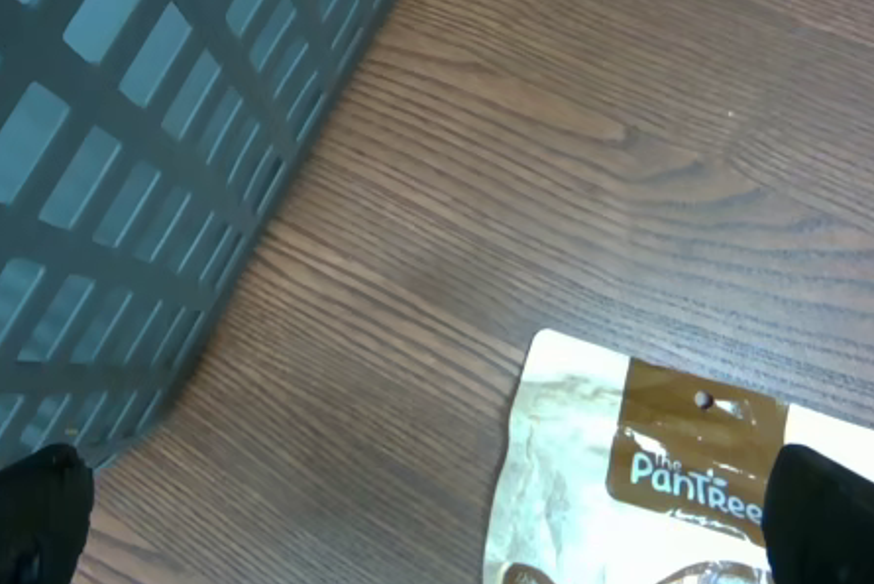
<question>Report the horizontal and vertical correction that brings the gripper in line with the grey basket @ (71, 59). Give it in cm. No need to be exact.</question>
<answer>left 7, up 5</answer>
<question>What forward distance along the gripper's pointing direction separates the fingertips from the grey basket, in cm? No need to be exact. Number only.</question>
<answer>7</answer>
<question>From the wrist camera view, how far is the brown-and-cream Pantree snack pouch from the fingertips, in cm? No need to be exact. Number only.</question>
<answer>20</answer>
